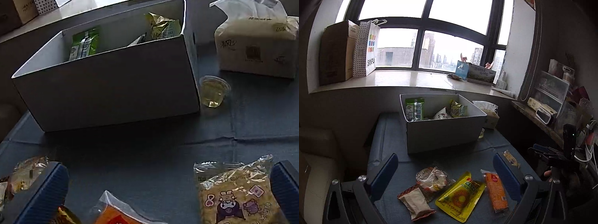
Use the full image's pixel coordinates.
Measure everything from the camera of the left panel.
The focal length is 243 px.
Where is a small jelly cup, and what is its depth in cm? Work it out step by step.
Pixel: (213, 91)
Opposite edges: (214, 76), (214, 108)
Span in pixels = 108 − 76 = 32 px
Real span ≈ 4.6 cm
Depth = focal length × real span / span in pixels = 243 × 4.6 / 32 = 34.9 cm
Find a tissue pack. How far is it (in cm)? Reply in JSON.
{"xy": [258, 42], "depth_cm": 34.6}
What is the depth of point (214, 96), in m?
0.345
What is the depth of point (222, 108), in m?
0.339
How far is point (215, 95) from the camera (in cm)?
34.5
